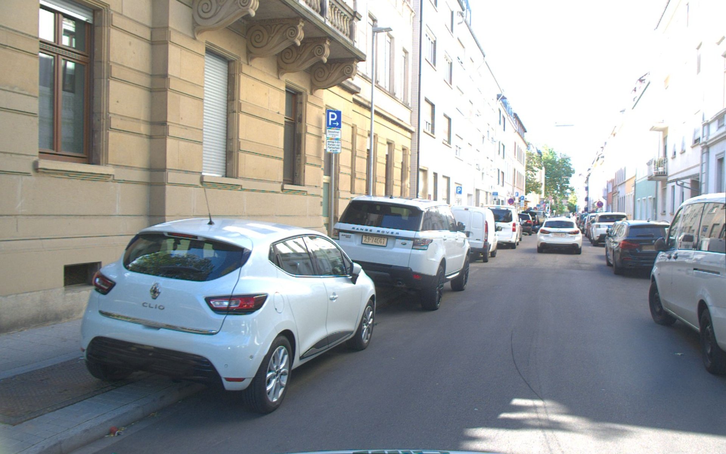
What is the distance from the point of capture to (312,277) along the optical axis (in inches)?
225

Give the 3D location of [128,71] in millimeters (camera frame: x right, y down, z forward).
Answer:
(-3440, -2066, 8728)

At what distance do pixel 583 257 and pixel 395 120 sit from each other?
8675 millimetres

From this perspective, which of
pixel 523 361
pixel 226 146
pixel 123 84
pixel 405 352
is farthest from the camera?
pixel 226 146

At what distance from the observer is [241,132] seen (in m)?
11.3

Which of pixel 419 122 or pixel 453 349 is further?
pixel 419 122

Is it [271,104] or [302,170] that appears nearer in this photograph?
[271,104]

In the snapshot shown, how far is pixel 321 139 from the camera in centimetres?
1487

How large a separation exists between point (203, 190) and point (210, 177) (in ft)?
0.87

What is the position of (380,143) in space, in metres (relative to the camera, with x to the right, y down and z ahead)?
(0.40, -2.75, 21.98)

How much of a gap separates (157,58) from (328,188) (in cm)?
803

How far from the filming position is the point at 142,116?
908 centimetres

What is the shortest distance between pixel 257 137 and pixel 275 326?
751 centimetres

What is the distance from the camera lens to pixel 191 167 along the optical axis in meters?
9.76

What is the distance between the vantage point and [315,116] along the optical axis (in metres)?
14.4

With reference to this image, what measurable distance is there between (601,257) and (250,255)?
2081 cm

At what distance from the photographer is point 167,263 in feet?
15.8

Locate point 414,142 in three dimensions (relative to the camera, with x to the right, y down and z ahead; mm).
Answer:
(1972, -3333, 26410)

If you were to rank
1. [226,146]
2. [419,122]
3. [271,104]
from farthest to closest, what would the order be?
[419,122] → [271,104] → [226,146]

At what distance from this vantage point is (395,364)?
6.70 m

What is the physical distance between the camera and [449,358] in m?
6.88

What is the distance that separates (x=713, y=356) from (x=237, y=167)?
8019 mm

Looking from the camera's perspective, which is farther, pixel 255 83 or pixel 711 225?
pixel 255 83
